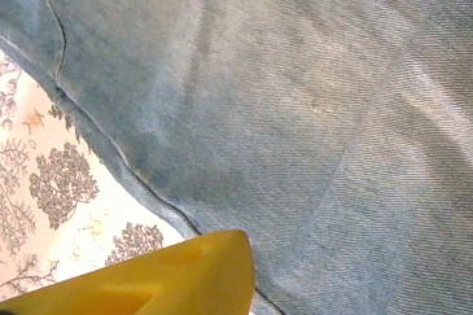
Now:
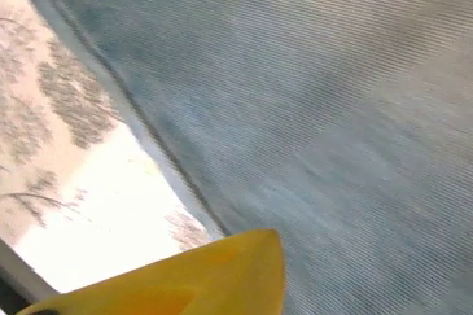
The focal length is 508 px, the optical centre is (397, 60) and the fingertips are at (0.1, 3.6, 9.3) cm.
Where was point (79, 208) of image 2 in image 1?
[53, 276]
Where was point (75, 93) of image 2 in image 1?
[51, 190]
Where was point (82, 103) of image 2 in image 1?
[55, 195]
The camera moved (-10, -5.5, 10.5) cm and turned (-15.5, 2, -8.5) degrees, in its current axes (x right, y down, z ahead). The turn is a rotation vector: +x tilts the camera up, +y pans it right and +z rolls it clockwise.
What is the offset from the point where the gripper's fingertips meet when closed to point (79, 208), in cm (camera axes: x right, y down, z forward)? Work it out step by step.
In image 1: (53, 276)
Lens distortion: small
Without the rotation = (53, 276) rotated by (15.5, -2, 8.5) degrees = (31, 80)
Disparity in y = 80 − 208 = -128 px
Pixels from centre = 80 − 60 = 20 px
Depth = (focal length × move down − pixels from centre × move ahead) / disparity = (508 × (-5.5) − 20 × 10.5) / (-128) = (-2794 − 210) / (-128) = -3004 / (-128) = 23.5 cm
Right of the camera ≈ -15.0 cm
Down from the camera ≈ 6.9 cm
Offset = (right, down, depth) − fingertips = (-15.0, 6.9, 23.5) − (0.1, 3.6, 9.3) = (-15.1, 3.3, 14.2) cm
Between the fingers? no
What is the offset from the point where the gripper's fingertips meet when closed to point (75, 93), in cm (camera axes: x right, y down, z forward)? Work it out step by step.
In image 1: (51, 190)
Lens distortion: small
Without the rotation = (51, 190) rotated by (15.5, -2, 8.5) degrees = (26, -2)
Disparity in y = -2 − 93 = -95 px
Pixels from centre = -2 − 60 = -62 px
Depth = (focal length × move down − pixels from centre × move ahead) / disparity = (508 × (-5.5) − (-62) × 10.5) / (-95) = (-2794 − (-651)) / (-95) = -2143 / (-95) = 22.6 cm
Right of the camera ≈ -14.6 cm
Down from the camera ≈ 1.5 cm
Offset = (right, down, depth) − fingertips = (-14.6, 1.5, 22.6) − (0.1, 3.6, 9.3) = (-14.7, -2.1, 13.3) cm
Between the fingers? no
